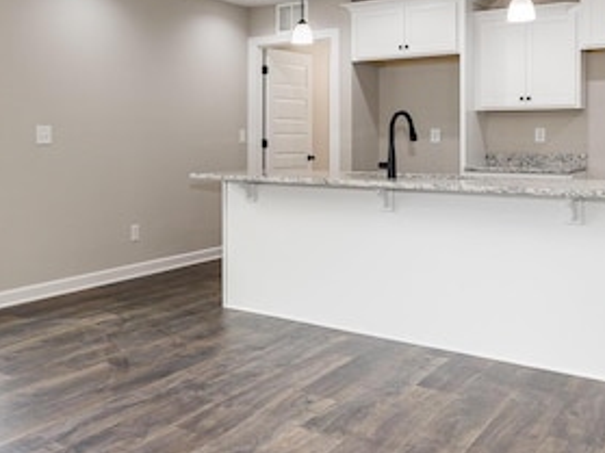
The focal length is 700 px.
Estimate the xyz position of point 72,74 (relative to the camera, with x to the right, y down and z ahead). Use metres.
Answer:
(-1.75, -1.16, 5.03)

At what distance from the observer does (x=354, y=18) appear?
6.31 metres

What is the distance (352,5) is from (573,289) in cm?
351

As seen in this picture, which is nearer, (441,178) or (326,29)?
(441,178)

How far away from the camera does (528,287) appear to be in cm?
388

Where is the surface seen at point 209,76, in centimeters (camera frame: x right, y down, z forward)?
(-90, -144, 654)

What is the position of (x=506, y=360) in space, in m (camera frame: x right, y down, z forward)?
(1.04, 0.69, 3.96)

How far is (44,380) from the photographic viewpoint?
330 cm

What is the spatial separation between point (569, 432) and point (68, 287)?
351cm

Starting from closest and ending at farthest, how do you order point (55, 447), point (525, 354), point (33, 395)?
point (55, 447), point (33, 395), point (525, 354)

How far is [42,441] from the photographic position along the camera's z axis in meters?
2.67

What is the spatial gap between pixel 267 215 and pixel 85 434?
2.17 metres

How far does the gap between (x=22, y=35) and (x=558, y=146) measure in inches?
173

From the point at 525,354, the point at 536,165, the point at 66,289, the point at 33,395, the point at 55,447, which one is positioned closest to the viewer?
the point at 55,447

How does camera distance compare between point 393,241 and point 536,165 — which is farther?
point 536,165

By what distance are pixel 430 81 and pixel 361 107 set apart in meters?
0.68

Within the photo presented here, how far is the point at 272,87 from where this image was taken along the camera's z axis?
23.5 feet

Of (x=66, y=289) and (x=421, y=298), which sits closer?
(x=421, y=298)

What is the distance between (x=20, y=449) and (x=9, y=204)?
2.48m

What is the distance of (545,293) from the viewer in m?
3.83

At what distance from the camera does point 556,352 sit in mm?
3840

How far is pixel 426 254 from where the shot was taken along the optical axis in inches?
163

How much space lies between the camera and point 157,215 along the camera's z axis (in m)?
6.02
